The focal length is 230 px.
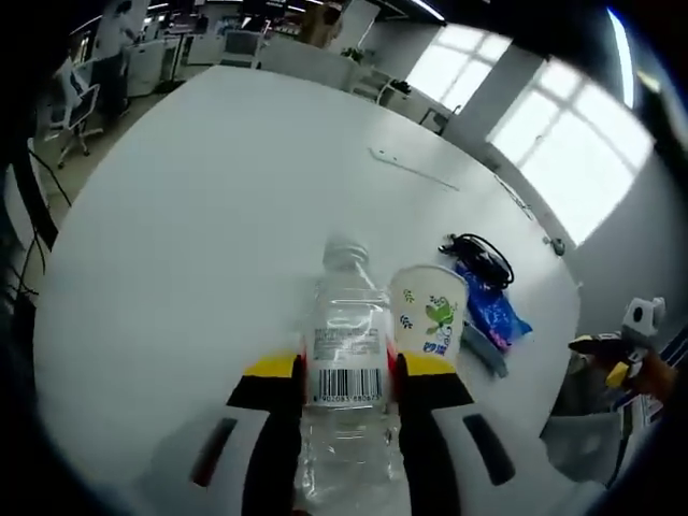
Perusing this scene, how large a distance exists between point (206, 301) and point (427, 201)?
1.204ft

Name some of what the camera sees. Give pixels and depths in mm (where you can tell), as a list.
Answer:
- coiled black cable (478, 256)
- white paper cup (429, 315): 141 mm
- clear plastic bottle (346, 366)
- round white table (194, 215): 165 mm
- thin white strip (415, 169): 464 mm

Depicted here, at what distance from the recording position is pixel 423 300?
0.148 metres

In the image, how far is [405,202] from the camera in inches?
13.39

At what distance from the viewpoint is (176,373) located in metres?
0.095

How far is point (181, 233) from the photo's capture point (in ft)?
0.492

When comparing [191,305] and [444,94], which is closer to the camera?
[191,305]

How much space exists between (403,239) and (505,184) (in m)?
1.708

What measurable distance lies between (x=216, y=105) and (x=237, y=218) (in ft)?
1.015

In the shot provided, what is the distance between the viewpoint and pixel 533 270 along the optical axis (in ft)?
1.682

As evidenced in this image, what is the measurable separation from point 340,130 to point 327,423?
0.479 metres

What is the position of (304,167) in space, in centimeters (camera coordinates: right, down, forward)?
(-6.2, -11.8, 28.0)

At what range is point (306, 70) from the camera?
73.7 cm

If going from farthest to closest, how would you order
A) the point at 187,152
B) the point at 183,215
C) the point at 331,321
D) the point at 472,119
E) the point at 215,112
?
the point at 472,119 → the point at 215,112 → the point at 187,152 → the point at 183,215 → the point at 331,321

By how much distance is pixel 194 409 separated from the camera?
0.088 metres

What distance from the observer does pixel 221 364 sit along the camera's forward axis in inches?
4.50

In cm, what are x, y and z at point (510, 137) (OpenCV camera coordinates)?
(195.3, -146.4, 199.6)
